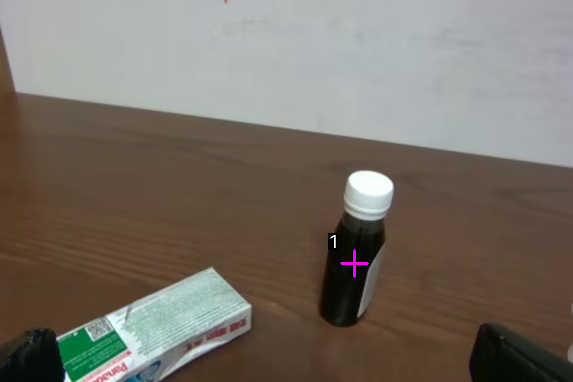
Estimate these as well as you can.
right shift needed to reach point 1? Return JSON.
{"answer": true}
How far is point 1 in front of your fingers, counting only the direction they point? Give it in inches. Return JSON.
{"answer_in": 6.7}
